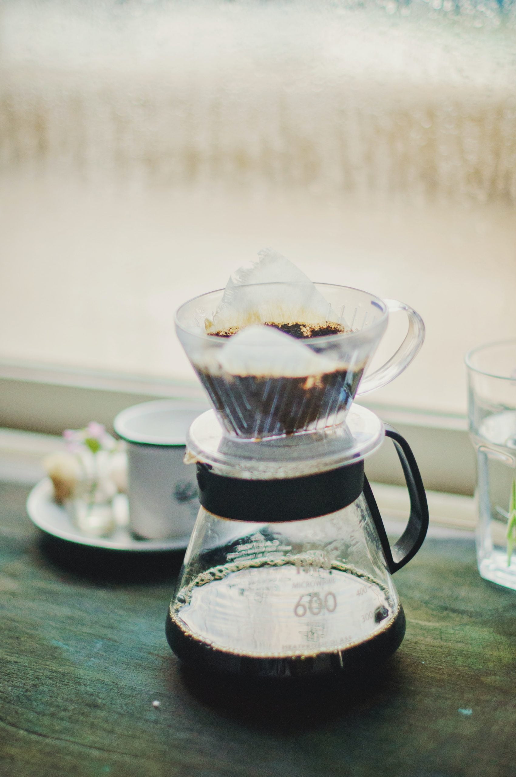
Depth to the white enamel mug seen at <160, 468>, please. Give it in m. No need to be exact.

0.73 m.

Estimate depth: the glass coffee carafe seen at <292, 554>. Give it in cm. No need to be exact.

61 cm.

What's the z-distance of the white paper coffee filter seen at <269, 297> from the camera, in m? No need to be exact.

0.61 m.

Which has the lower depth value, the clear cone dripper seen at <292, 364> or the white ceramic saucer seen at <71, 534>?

The clear cone dripper.

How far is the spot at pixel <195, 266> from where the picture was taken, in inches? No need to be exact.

35 in.

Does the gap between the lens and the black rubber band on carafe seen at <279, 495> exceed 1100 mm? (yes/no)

No.

